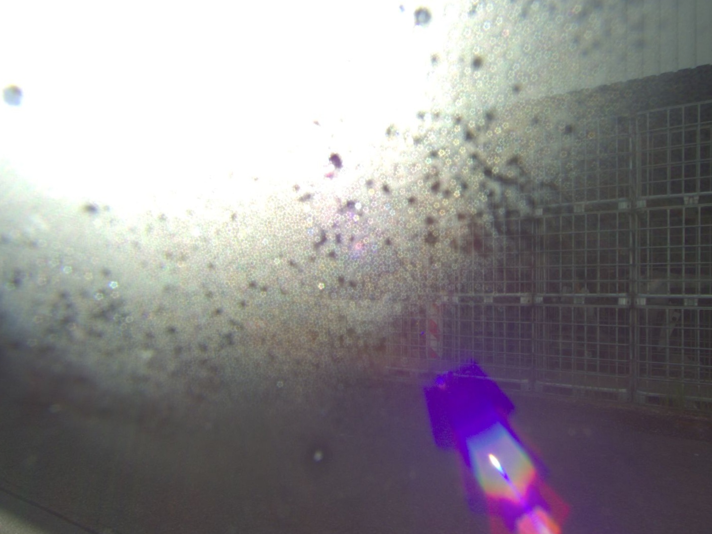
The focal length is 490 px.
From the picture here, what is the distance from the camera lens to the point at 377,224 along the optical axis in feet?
75.2

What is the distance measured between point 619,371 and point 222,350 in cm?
806

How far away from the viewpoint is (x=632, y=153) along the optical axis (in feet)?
21.6

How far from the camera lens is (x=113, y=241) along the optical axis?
33896 mm

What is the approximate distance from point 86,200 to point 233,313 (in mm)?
14953

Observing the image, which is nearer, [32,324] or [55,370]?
[55,370]

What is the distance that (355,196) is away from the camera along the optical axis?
1858cm

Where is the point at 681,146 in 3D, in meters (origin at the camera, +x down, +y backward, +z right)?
(-1.35, -5.46, 3.80)

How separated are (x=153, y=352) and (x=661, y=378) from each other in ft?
32.0

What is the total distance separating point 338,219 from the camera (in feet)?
73.9

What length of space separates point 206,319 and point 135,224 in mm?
18048

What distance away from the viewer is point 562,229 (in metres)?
6.10

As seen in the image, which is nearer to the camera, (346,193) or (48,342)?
(48,342)

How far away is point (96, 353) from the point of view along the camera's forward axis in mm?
11139

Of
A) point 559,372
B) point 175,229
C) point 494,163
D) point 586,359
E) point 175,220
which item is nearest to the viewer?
point 586,359

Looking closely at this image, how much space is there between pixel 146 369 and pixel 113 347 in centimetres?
350

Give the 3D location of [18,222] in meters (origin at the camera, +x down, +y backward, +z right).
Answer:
(-2.41, -29.10, -19.08)

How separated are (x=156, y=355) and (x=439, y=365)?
6162mm

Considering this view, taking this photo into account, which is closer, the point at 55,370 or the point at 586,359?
the point at 586,359

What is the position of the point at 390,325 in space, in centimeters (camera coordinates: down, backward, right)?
(111, -955, 69)

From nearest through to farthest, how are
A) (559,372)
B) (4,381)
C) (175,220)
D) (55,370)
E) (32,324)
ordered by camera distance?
1. (559,372)
2. (4,381)
3. (55,370)
4. (32,324)
5. (175,220)

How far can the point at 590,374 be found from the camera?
697 cm

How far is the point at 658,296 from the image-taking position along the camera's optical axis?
19.0 feet
